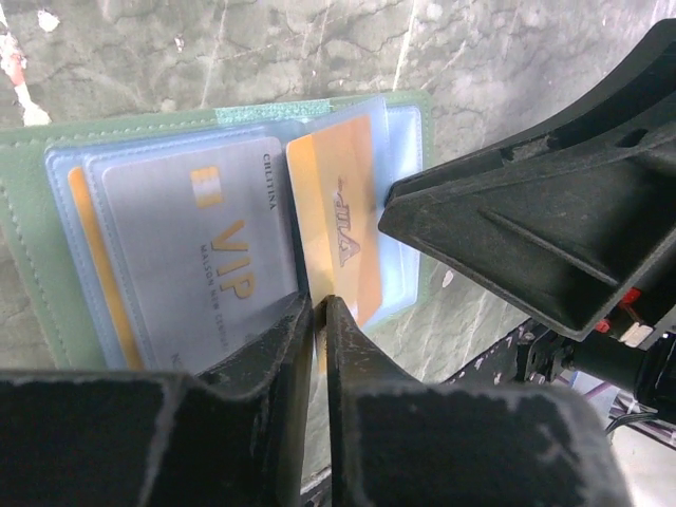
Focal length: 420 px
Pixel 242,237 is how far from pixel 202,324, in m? Estimated: 0.032m.
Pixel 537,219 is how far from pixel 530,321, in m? Estimated: 0.221m.
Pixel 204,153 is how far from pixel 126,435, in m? Estimated: 0.107m.
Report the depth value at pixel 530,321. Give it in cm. Roughly 32.9cm from the viewpoint.
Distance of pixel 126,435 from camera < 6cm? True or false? true
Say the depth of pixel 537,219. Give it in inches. I'd estimate 5.4in.
